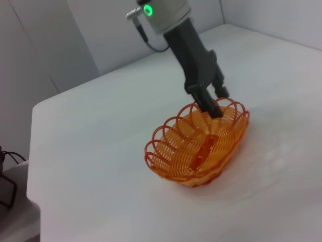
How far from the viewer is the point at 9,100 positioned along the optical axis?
119.8cm

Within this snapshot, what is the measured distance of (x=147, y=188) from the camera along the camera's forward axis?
44.6 centimetres

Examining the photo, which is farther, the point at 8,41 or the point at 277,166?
the point at 8,41

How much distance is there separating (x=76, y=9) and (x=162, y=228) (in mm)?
641

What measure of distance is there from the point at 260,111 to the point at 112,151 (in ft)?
0.89

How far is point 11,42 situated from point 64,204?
847mm

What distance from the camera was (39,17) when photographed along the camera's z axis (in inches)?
42.76

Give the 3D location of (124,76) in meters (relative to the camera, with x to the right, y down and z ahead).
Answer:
(-0.112, -0.127, 0.854)

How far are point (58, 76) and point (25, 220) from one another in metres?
0.57

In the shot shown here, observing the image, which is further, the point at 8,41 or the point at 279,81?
the point at 8,41

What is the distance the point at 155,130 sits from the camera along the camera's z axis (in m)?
0.53

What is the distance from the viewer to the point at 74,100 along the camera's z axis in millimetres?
824

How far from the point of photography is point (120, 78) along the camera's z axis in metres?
0.85

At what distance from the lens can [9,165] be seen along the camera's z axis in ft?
3.98

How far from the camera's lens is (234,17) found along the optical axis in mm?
899

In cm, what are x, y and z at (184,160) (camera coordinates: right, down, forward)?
(3.1, 5.9, 46.5)

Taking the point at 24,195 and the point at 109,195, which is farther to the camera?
the point at 24,195
